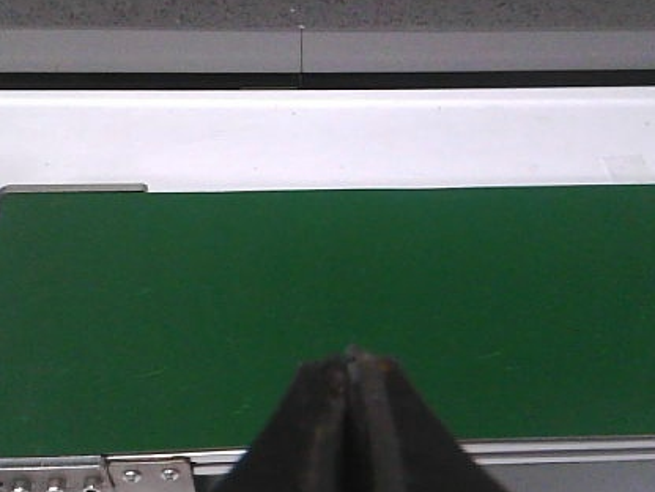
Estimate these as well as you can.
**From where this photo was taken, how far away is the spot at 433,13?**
~52.5 centimeters

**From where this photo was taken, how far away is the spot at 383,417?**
~9.5 centimeters

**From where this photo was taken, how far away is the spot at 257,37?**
~54.4 centimeters

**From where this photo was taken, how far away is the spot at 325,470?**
~8.3 centimeters

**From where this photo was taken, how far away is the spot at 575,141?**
~54.9 centimeters

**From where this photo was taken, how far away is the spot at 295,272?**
~38.5 centimeters

